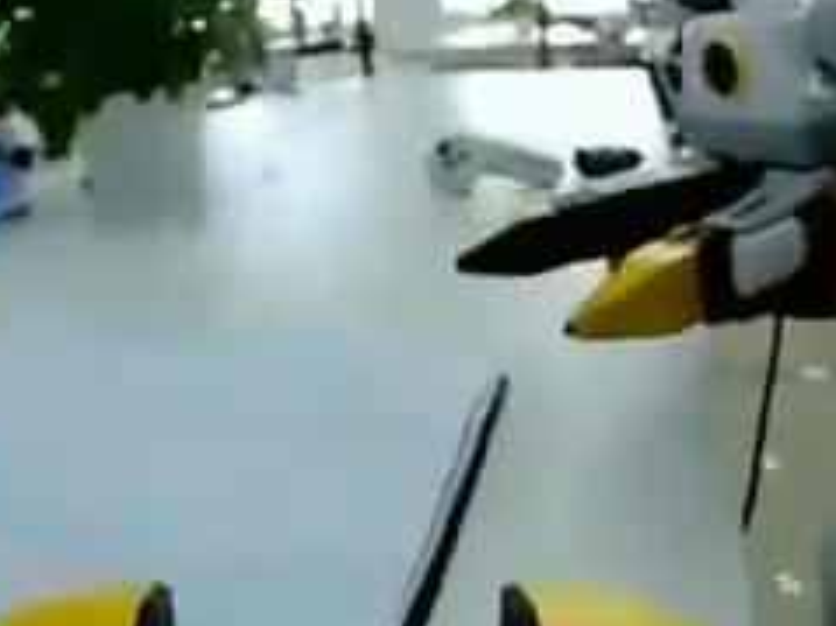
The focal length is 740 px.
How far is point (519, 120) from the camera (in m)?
1.073
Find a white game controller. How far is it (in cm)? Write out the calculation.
Position in the image: (466, 159)
Endpoints: (428, 166), (561, 166)
Span in the image = 561 - 428 = 133 px
Real span ≈ 12.8 cm
Distance = focal length * real span / span in the image = 740 * 12.8 / 133 = 71.2 cm
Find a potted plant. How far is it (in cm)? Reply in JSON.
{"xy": [106, 36], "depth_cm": 68.6}
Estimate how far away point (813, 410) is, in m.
1.558
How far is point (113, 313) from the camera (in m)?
0.498
